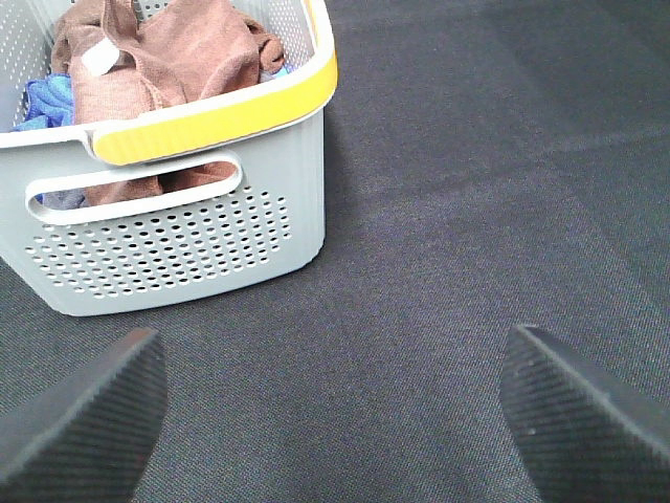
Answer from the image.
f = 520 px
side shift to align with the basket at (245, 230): Left 6 cm
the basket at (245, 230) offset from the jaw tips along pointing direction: 24 cm
